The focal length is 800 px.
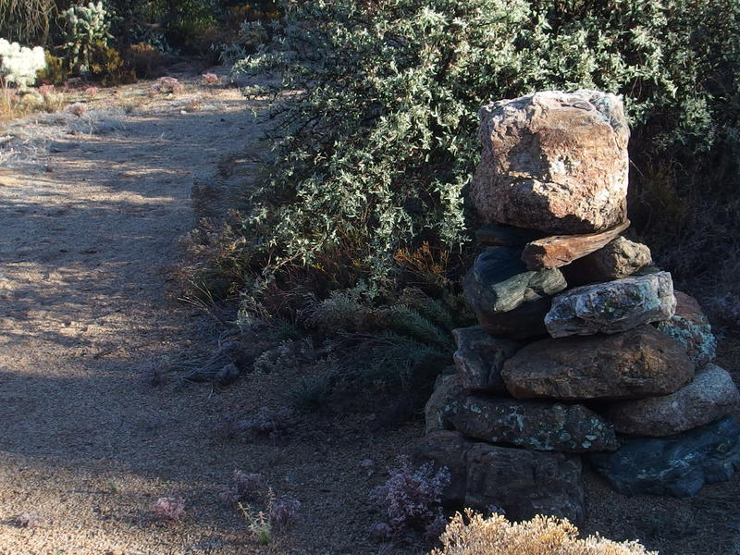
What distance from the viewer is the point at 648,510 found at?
4.09 metres

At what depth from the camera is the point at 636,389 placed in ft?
13.8

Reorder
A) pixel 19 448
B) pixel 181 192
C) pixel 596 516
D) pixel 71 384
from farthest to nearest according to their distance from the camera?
pixel 181 192 > pixel 71 384 > pixel 19 448 > pixel 596 516

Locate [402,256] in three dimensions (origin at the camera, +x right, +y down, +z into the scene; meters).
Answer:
(0.27, -0.17, 6.46)

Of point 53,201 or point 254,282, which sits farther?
point 53,201

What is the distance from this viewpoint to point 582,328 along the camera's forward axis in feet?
13.8

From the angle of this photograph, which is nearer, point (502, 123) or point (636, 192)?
point (502, 123)

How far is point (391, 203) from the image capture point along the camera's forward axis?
673 centimetres

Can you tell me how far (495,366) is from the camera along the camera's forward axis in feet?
14.9

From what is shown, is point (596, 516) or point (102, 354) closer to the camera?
point (596, 516)

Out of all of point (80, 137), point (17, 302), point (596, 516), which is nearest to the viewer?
point (596, 516)

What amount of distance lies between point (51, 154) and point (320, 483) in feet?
31.0

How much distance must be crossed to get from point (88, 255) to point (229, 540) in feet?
18.0

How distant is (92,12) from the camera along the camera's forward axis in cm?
1698

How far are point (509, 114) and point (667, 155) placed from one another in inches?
138

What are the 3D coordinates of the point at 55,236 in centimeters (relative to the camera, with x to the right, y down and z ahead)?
(-371, -49, 941)

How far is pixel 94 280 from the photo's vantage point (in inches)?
325

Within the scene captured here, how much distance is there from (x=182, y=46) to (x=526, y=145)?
52.4 feet

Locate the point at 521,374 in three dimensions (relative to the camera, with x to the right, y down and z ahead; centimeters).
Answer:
(82, 53, 434)

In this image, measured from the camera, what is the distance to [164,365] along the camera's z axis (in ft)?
21.6

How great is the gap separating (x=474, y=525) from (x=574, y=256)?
168cm

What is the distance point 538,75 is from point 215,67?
12095 mm

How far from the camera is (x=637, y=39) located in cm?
672
